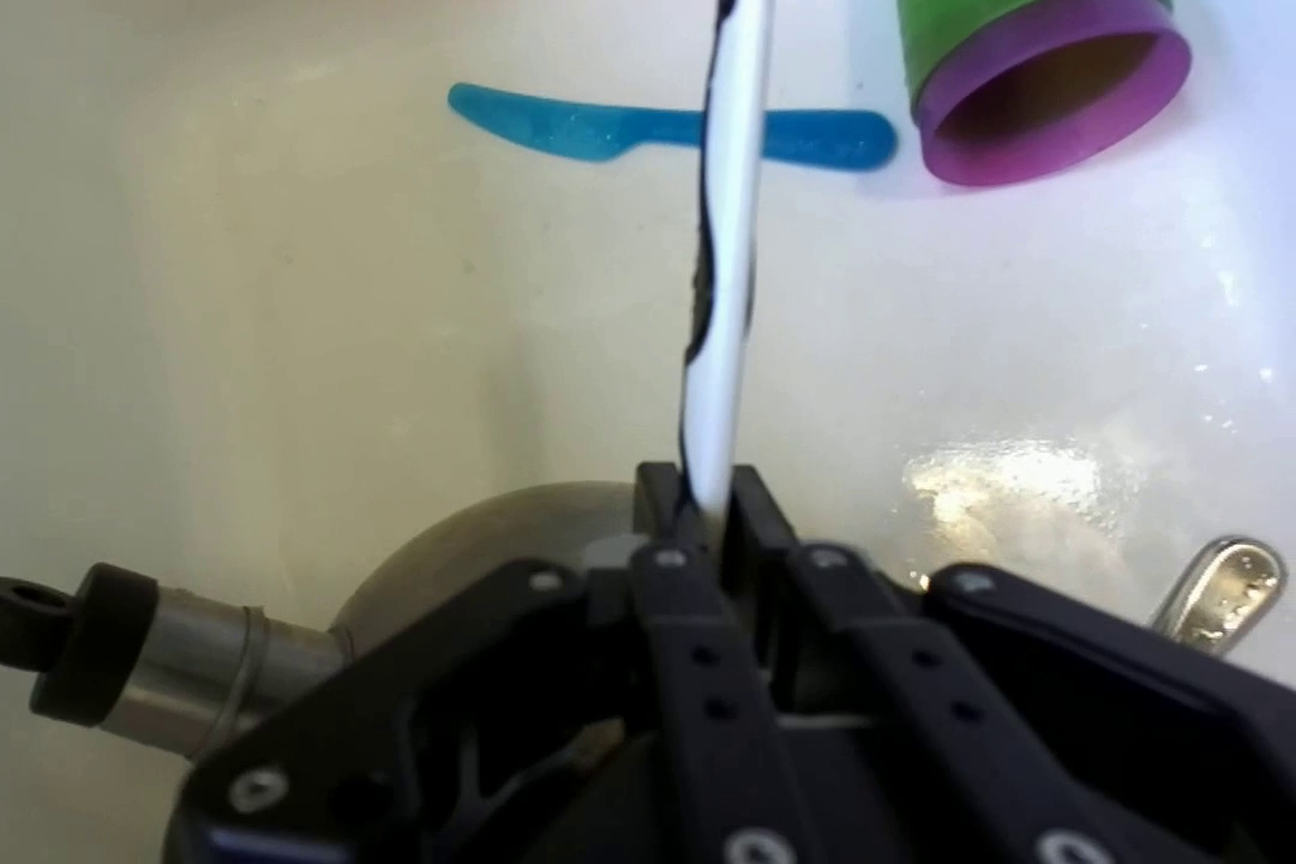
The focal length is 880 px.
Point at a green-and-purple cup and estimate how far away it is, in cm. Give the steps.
Pixel: (1008, 54)
Edge pixels: (909, 94), (1176, 94)
Size in the image = 1176 - 909 = 267 px
Actual size: about 8.3 cm
Distance = focal length * actual size / size in the image = 880 * 8.3 / 267 = 27.4 cm
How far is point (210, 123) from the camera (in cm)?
37.8
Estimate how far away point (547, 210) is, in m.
0.35
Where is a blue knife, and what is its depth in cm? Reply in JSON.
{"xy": [624, 126], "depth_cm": 35.1}
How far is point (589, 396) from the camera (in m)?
0.34
